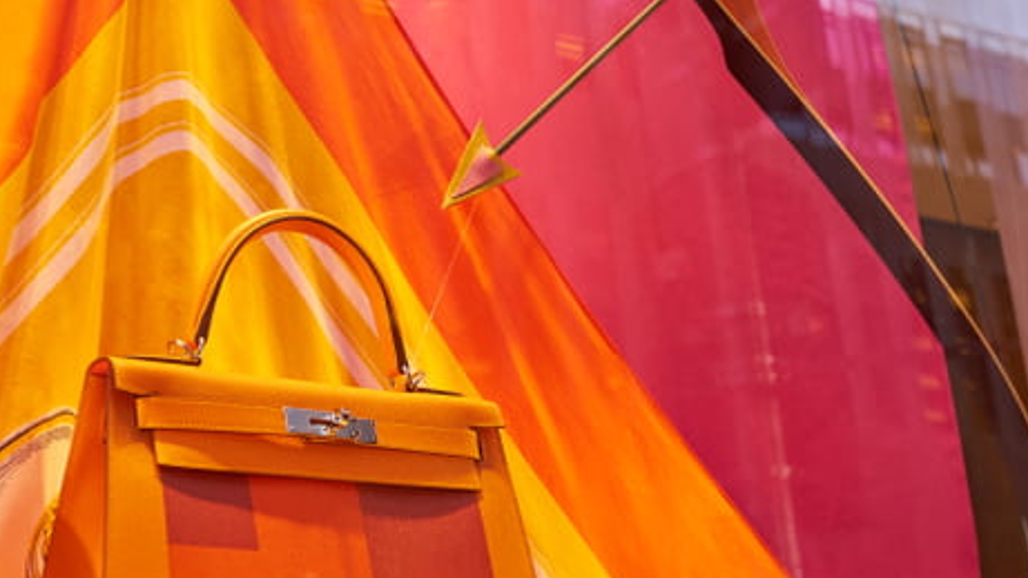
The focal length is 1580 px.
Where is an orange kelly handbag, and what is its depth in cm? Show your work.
Pixel: (282, 545)
Endpoints: (50, 541), (527, 554)
Apparent size = sqrt((527 - 50)^2 + (554 - 541)^2) = 477 px
True size: about 26.2 cm
Distance from the camera = focal length * true size / apparent size = 1580 * 26.2 / 477 = 86.8 cm
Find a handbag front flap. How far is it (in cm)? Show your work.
Pixel: (308, 427)
Endpoints: (117, 382), (491, 445)
Apparent size = sqrt((491 - 117)^2 + (445 - 382)^2) = 379 px
True size: about 21.7 cm
Distance from the camera = focal length * true size / apparent size = 1580 * 21.7 / 379 = 90.5 cm
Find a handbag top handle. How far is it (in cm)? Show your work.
Pixel: (326, 237)
Endpoints: (212, 266), (395, 302)
Apparent size = sqrt((395 - 212)^2 + (302 - 266)^2) = 187 px
True size: about 11.4 cm
Distance from the camera = focal length * true size / apparent size = 1580 * 11.4 / 187 = 96.3 cm
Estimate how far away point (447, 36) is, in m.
1.32
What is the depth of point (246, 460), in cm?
88.3
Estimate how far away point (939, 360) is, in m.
1.43
